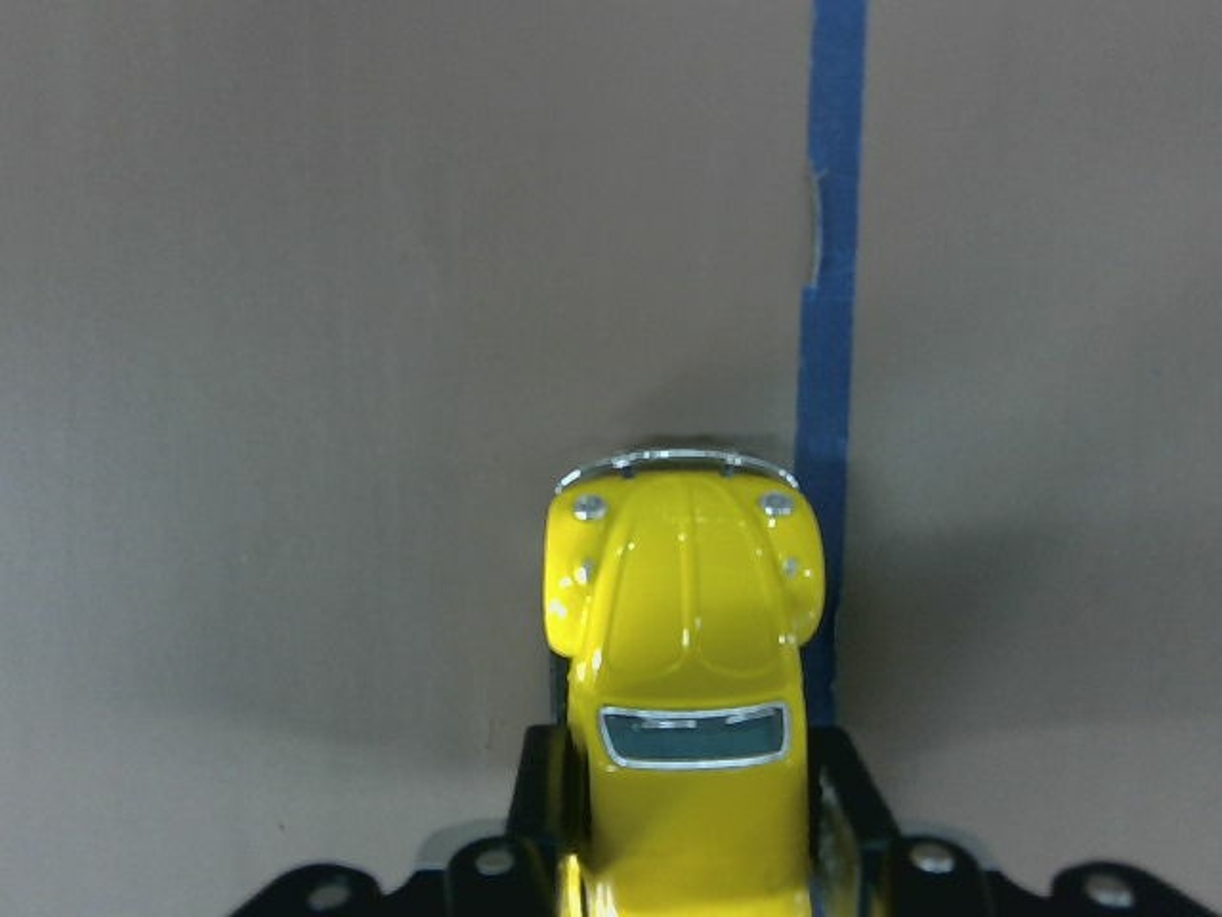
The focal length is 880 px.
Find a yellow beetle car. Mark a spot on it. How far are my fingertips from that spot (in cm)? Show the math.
Where the fingertips would meet: at (684, 778), depth ≈ 16.0 cm
Yellow beetle car: at (684, 553), depth ≈ 14.1 cm
Ahead = object depth - fingertip depth = 14.1 - 16.0 = -1.9 cm
Right of the fingertips ≈ -0.1 cm
Down from the fingertips ≈ -4.3 cm
Straight-line distance = √(ahead² + right² + down²) = √((-1.9)² + (-0.1)² + (-4.3)²) = 4.7 cm
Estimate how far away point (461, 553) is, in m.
0.17
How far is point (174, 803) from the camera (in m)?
0.17
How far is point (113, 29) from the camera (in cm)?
15.2
